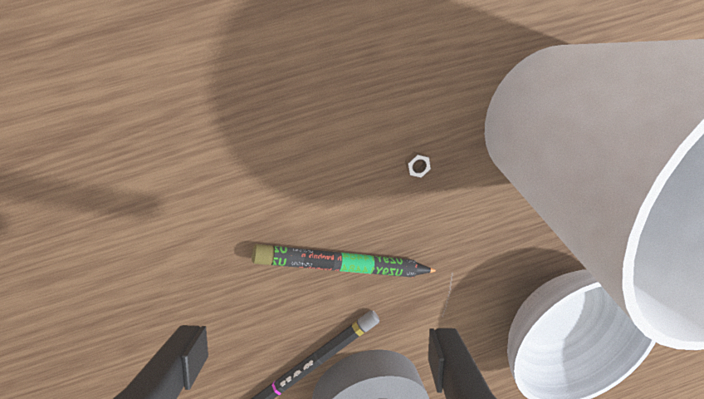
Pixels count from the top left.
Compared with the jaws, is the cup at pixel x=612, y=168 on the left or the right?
right
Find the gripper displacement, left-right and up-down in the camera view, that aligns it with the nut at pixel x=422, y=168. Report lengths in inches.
1.6 inches to the right; 1.4 inches up
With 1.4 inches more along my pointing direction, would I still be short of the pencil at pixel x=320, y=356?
yes
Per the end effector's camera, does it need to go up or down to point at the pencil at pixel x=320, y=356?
down
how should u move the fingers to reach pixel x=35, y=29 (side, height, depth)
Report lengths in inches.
3.8 inches to the left; 3.6 inches up; 1.7 inches forward
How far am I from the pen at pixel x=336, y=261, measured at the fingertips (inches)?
roughly 3.1 inches
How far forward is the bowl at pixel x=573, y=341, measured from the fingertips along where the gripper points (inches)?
roughly 5.0 inches
